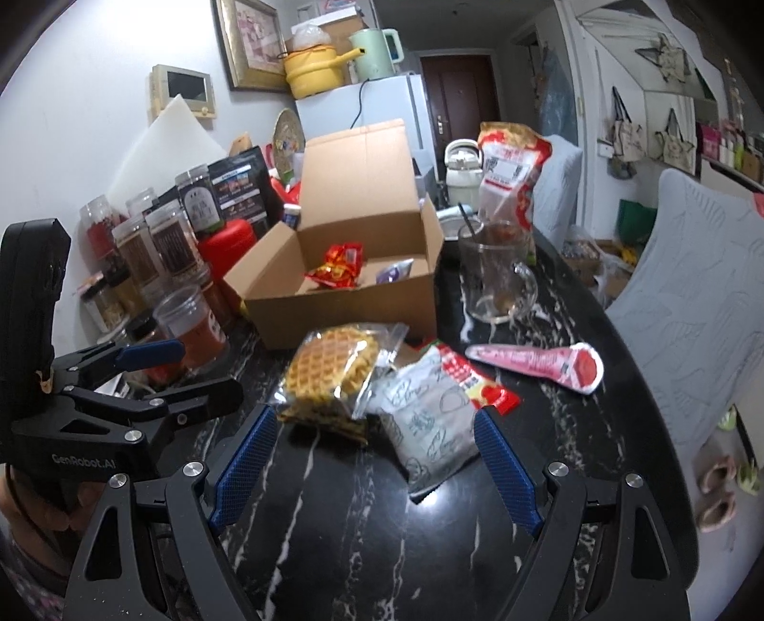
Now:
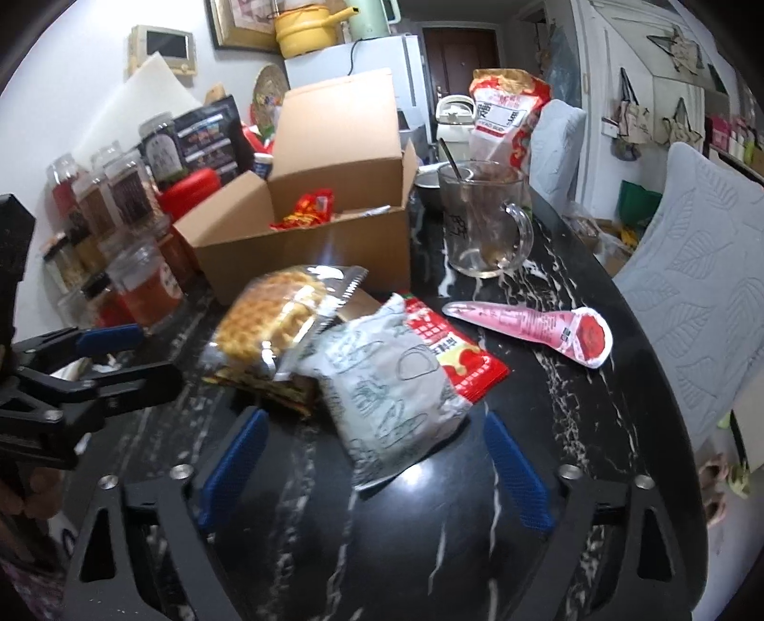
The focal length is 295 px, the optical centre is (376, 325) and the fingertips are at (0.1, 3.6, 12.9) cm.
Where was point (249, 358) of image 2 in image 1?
[322, 402]
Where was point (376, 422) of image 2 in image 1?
[427, 444]
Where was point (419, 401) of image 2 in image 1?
[456, 427]
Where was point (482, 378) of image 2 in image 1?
[500, 407]
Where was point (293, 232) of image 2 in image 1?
[341, 292]
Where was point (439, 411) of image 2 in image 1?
[470, 433]
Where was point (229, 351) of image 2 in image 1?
[303, 396]
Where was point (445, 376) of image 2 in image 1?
[474, 408]
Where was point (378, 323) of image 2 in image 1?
[424, 371]
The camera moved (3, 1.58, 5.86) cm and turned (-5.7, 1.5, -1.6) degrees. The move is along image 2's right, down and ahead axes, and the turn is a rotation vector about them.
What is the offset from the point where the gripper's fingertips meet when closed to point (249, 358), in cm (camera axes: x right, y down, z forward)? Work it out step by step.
In image 1: (322, 402)
Lens distortion: too large to triangulate
Depth ~ 17.4 cm
Right of the camera ~ -8.1 cm
Down from the camera ~ 2.1 cm
From the fingertips = (right, down, depth) - fingertips = (-8.1, 2.1, 17.4) - (0.1, 3.6, 12.9) = (-8.2, -1.5, 4.5) cm
Between the fingers? no
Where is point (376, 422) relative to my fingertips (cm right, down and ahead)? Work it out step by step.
In image 1: (427, 444)
Lens distortion: too large to triangulate
Depth ~ 15.7 cm
Right of the camera = (x - centre x) * depth / focal length = (376 - 376) * 15.7 / 295 = 0.0 cm
Down from the camera = (y - centre y) * depth / focal length = (422 - 325) * 15.7 / 295 = 5.2 cm
From the fingertips = (right, down, depth) - fingertips = (0.0, 5.2, 15.7) - (0.1, 3.6, 12.9) = (-0.1, 1.6, 2.8) cm
Between the fingers? no
